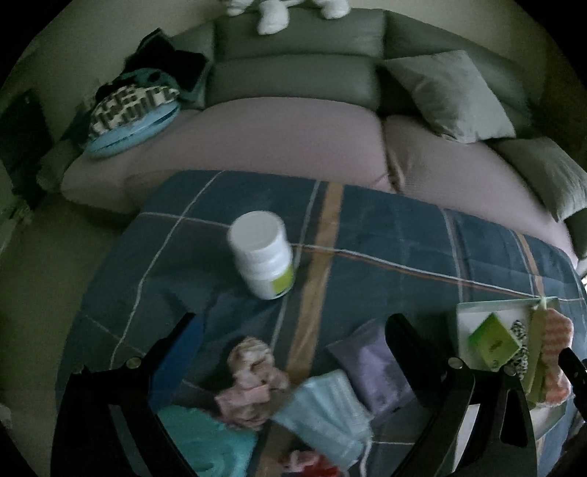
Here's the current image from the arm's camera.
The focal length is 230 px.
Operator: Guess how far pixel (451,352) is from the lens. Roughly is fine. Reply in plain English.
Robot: The range from the camera to pixel (451,352) is 0.20 m.
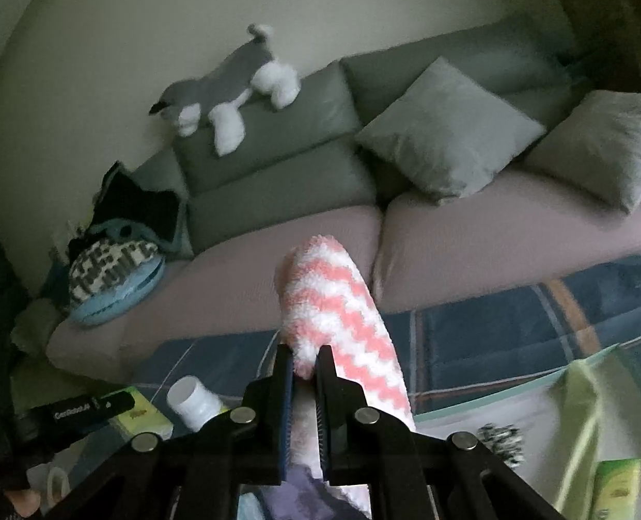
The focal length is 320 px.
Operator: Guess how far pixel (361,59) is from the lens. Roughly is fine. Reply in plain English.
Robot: The range from the camera to pixel (361,59) is 0.99 m.
